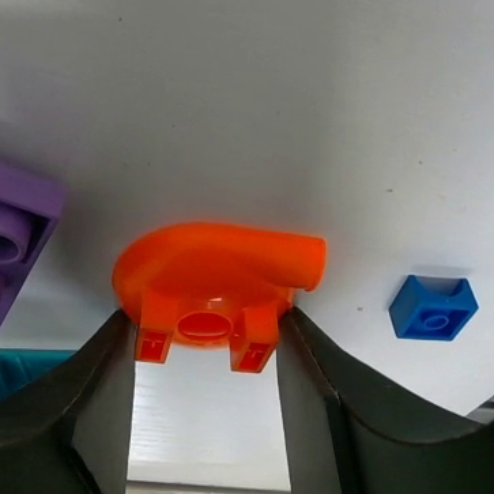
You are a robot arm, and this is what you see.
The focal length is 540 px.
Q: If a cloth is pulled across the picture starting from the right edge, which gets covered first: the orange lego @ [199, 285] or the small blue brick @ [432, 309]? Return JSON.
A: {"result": "the small blue brick"}
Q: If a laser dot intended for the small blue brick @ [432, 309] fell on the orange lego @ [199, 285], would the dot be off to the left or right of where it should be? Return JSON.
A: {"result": "left"}
